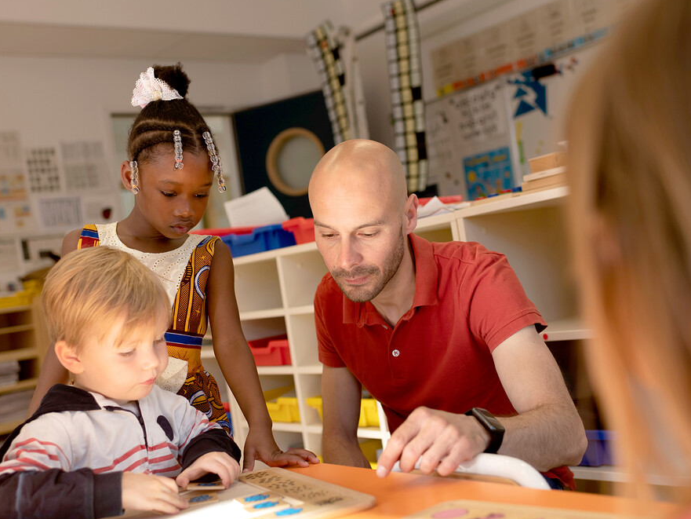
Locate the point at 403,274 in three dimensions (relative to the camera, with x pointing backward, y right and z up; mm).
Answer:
(-1554, 123, -32)

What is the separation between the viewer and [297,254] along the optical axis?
2.72m

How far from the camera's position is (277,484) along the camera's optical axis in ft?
3.42

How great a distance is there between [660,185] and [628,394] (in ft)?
0.43

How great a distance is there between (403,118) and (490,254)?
9.92 ft

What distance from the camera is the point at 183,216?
1561mm

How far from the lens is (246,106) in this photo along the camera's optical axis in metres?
5.64

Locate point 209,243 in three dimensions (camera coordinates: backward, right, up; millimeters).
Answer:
(-1678, -313, 36)

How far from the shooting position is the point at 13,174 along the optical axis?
15.4ft

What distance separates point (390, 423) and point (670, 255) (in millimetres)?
1348

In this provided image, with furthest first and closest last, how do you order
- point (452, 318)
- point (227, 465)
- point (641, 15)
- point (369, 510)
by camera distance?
1. point (452, 318)
2. point (227, 465)
3. point (369, 510)
4. point (641, 15)

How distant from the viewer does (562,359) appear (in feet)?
6.95

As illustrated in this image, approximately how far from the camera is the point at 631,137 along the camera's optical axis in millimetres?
384

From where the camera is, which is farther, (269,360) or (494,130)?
(494,130)

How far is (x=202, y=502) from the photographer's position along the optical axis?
98 centimetres

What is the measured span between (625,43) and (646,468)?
0.81ft

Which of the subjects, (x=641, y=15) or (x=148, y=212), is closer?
(x=641, y=15)

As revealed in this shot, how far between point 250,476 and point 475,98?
395cm

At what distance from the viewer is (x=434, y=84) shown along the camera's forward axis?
4.99 meters

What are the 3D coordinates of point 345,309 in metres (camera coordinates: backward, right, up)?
(-1.61, 0.00, -0.11)

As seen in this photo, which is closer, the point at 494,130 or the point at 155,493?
the point at 155,493

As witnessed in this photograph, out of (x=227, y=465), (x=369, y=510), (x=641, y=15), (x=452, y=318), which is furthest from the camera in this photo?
(x=452, y=318)

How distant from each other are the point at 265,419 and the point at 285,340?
1.37 meters
